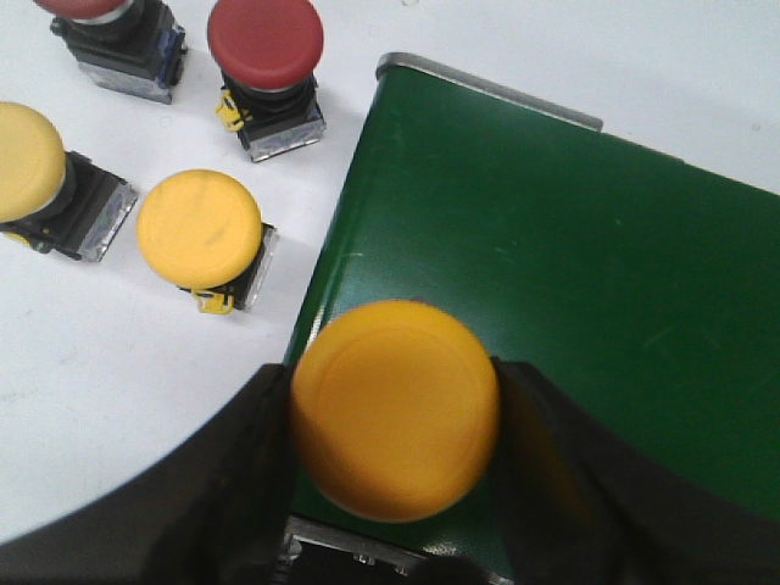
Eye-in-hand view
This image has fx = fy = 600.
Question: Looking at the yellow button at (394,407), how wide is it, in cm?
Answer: 3.8 centimetres

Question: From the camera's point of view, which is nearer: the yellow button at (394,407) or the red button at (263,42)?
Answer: the yellow button

